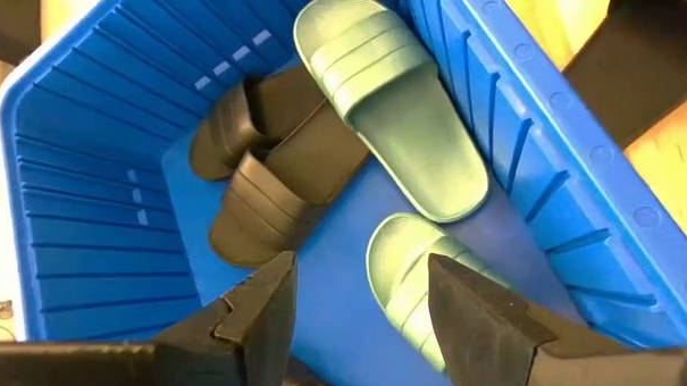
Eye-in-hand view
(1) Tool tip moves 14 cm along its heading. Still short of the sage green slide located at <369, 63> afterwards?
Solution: yes
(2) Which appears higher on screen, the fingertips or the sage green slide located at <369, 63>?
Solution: The sage green slide located at <369, 63>
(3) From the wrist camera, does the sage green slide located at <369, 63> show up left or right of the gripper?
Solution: Right!
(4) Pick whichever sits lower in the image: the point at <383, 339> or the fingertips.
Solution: The point at <383, 339>
